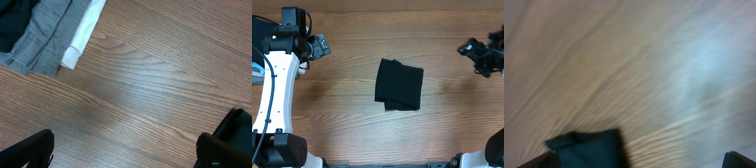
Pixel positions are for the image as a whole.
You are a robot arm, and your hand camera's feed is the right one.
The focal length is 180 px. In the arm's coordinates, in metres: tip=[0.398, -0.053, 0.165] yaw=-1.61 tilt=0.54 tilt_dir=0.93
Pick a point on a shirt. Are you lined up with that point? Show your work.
Shirt: at (594, 161)
Spot straight below the gripper: (696, 107)
Gap right in the image ~ -0.160 m
Gap up in the image ~ -0.105 m
Image right, in the arm's axes = (cos(yaw), sin(yaw)) = (cos(-1.61), sin(-1.61)) = (-0.039, -0.999)
Image up, in the arm's axes = (-sin(yaw), cos(yaw)) = (0.999, -0.039)
Move = gap right * image right + gap up * image up = -0.160 * (-0.039, -0.999) + (-0.105) * (0.999, -0.039) = (-0.099, 0.164) m
Goal = tip + move = (0.398, -0.053) + (-0.099, 0.164) = (0.299, 0.111) m
Length of the move = sqrt((-0.099)**2 + 0.164**2) = 0.192 m
Lined up (within 0.02 m)? 0.192 >= 0.02, so no
